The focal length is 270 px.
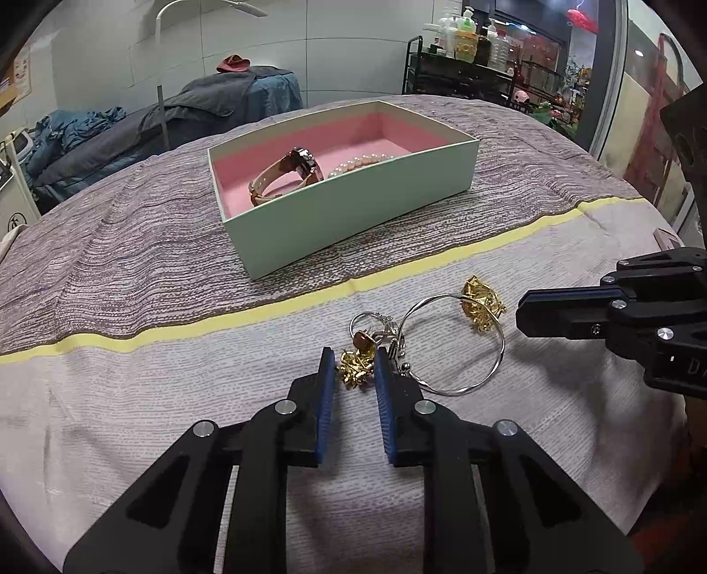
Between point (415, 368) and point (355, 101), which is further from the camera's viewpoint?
point (355, 101)

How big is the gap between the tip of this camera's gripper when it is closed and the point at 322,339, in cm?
1.7

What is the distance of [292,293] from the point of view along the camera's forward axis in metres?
0.156

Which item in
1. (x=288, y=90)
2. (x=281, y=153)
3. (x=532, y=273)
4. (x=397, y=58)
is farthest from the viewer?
(x=397, y=58)

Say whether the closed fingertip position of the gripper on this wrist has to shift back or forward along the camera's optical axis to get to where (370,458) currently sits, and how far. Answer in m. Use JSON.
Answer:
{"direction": "back", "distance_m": 0.039}

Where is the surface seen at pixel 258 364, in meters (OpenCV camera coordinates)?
(-0.047, 0.039, 0.125)

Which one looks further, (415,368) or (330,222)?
(330,222)

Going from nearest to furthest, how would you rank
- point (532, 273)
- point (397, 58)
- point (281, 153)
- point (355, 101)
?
1. point (532, 273)
2. point (281, 153)
3. point (355, 101)
4. point (397, 58)

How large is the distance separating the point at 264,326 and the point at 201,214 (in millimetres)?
145

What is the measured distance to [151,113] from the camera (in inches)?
22.28

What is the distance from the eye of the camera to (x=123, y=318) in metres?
0.136

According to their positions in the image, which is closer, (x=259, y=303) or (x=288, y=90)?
(x=259, y=303)

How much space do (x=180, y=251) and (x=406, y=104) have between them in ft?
1.352

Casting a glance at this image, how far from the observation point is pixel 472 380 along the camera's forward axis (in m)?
0.113

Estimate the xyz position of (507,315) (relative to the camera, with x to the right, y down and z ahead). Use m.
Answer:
(0.086, 0.017, 0.132)

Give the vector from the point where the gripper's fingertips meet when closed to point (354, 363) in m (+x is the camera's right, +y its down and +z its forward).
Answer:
(0.001, 0.001, -0.009)

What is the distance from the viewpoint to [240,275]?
6.57 inches

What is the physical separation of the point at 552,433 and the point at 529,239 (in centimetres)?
14.1

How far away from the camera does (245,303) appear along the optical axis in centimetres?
15.1

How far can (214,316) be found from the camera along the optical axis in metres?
0.144

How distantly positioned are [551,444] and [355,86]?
146.5 cm

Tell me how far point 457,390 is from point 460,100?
0.550 m

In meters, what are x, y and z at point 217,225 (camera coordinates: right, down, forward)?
(-0.112, -0.049, 0.202)

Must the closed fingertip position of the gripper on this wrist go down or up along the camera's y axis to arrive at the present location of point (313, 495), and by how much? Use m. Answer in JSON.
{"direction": "down", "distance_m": 0.043}

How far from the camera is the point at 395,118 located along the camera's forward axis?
250 mm

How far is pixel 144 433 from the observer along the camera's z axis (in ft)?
0.291

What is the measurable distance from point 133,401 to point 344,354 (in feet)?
0.400
